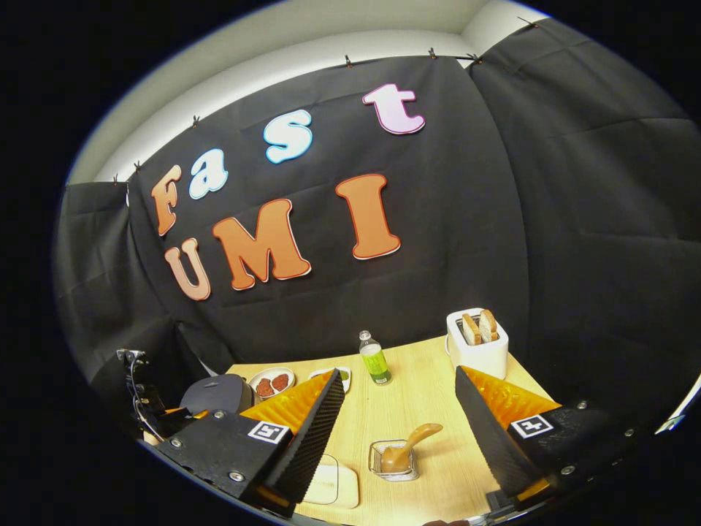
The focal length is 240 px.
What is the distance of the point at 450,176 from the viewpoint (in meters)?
0.69

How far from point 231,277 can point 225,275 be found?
3.2 centimetres

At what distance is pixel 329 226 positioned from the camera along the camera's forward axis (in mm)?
781

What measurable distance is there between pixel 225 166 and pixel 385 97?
2.210ft

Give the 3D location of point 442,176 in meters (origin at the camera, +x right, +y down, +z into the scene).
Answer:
(0.295, -0.334, 0.692)

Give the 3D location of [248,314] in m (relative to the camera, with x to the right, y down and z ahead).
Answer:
(-0.443, 0.240, 0.911)

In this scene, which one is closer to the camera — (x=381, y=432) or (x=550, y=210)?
(x=381, y=432)

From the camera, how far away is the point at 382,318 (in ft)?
2.75

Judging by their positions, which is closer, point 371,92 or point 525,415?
point 525,415

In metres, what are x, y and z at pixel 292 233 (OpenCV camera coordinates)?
(-0.205, -0.116, 0.796)

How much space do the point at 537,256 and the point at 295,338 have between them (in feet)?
3.31

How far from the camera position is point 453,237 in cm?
73.4

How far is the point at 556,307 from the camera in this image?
564 millimetres

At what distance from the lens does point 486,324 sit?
449mm

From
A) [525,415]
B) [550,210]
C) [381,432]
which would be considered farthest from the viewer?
[550,210]

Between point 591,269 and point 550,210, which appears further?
point 550,210

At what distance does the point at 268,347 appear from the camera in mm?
945

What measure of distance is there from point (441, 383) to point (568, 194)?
74.2 cm

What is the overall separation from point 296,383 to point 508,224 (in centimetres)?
101.9

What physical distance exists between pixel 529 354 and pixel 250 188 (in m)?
1.38

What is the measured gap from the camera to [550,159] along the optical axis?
0.46 metres

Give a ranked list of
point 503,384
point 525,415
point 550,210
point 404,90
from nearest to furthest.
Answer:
point 525,415
point 503,384
point 550,210
point 404,90

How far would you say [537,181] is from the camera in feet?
1.80
